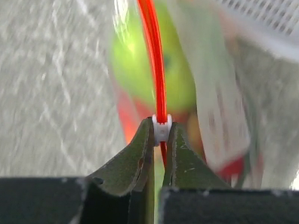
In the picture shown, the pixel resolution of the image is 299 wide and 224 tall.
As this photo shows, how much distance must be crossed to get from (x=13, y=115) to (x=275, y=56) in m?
0.42

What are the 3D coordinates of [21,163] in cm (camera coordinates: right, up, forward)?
(-20.7, -8.3, 50.5)

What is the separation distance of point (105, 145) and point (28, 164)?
14.3cm

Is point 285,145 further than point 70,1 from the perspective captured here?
No

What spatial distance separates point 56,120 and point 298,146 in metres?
0.36

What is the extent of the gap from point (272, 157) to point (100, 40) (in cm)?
30.2

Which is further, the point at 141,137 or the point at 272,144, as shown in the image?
the point at 272,144

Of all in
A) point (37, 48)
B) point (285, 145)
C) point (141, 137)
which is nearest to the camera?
point (141, 137)

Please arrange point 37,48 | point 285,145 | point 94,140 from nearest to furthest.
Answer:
1. point 285,145
2. point 94,140
3. point 37,48

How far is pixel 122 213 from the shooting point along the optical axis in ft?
0.16

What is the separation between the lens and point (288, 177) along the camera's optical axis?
1.178 ft

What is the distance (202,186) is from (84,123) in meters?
0.41

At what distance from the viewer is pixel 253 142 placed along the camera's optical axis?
0.38m

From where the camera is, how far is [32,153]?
49.8 cm

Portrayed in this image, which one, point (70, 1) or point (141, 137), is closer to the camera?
point (141, 137)

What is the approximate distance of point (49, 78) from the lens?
0.49m

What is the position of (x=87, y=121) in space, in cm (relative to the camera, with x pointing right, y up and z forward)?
(-9.4, -1.3, 46.3)

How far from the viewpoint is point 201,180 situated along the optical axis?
0.08m

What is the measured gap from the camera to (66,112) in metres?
0.48

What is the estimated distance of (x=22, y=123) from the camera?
507 millimetres

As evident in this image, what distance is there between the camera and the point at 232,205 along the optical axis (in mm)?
32

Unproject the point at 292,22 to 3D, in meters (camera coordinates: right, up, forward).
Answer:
(0.183, 0.115, 0.356)

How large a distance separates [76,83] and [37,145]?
0.392 feet
